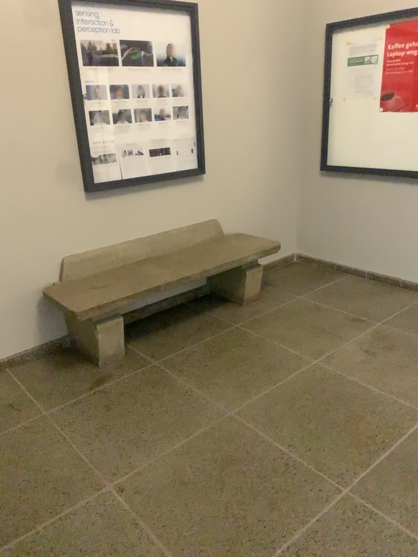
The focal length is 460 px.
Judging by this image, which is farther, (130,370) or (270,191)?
(270,191)

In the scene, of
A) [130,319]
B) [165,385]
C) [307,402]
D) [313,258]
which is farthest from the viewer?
[313,258]

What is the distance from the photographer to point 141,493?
1.86 meters

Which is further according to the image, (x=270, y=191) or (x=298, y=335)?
(x=270, y=191)

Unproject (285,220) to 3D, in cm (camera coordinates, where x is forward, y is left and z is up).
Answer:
(427, -71, 49)

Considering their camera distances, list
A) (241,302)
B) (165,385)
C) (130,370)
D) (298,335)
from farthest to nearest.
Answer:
1. (241,302)
2. (298,335)
3. (130,370)
4. (165,385)

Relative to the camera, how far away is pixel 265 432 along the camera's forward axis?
7.13 feet

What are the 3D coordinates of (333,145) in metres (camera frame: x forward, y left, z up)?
(3.88, -1.05, 1.06)

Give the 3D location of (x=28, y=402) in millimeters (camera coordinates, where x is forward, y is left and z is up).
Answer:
(2496, 972, -704)

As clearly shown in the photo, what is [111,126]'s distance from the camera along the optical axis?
296cm

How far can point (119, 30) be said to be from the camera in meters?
2.85

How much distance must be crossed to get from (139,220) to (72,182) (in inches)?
22.4

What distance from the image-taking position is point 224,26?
3369 mm

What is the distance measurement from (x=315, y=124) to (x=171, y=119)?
137 centimetres

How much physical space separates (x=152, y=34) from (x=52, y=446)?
2533 mm

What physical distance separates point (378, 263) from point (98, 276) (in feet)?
7.44

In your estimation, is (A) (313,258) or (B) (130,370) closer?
(B) (130,370)

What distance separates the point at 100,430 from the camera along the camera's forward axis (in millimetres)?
2244

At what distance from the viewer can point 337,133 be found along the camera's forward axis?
3.81m

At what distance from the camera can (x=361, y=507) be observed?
1.75m

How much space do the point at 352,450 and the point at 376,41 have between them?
2863 millimetres

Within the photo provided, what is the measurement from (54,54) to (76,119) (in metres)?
0.37

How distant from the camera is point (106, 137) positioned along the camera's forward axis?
2.96 m
